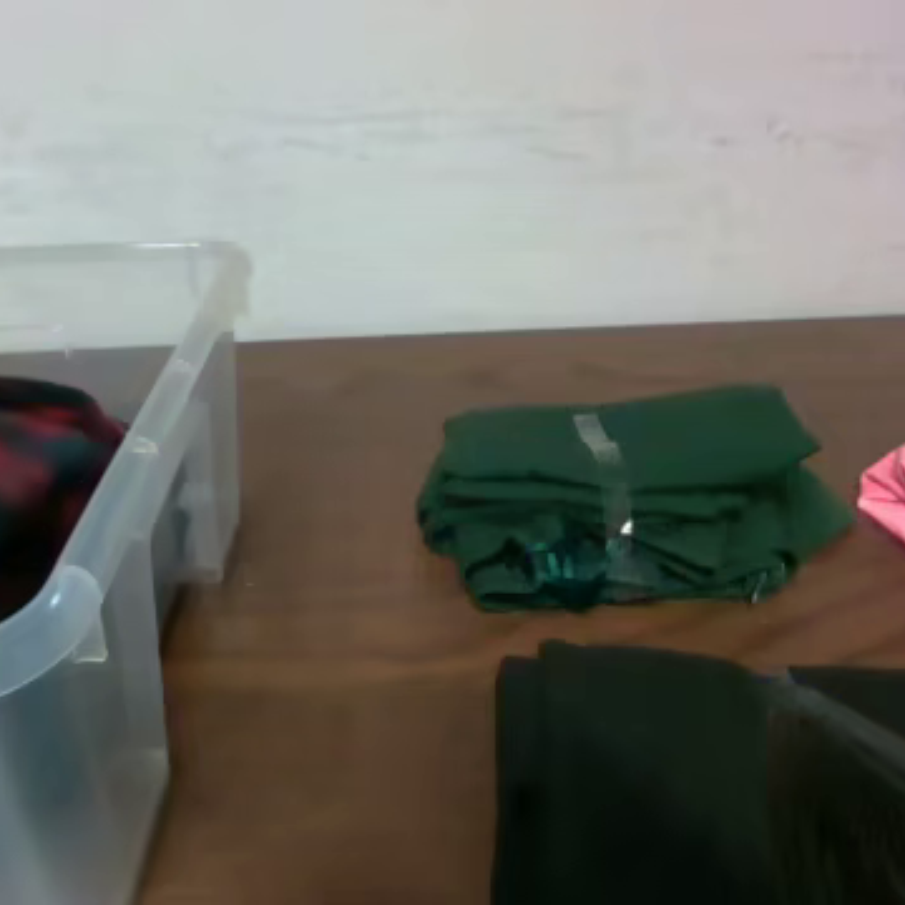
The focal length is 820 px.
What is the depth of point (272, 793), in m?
0.285
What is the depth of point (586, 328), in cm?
62.6
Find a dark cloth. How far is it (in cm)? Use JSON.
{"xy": [634, 757], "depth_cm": 25.9}
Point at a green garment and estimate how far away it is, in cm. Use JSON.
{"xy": [735, 514], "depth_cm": 35.0}
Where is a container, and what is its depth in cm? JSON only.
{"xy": [104, 318], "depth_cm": 39.4}
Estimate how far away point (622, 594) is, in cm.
34.7
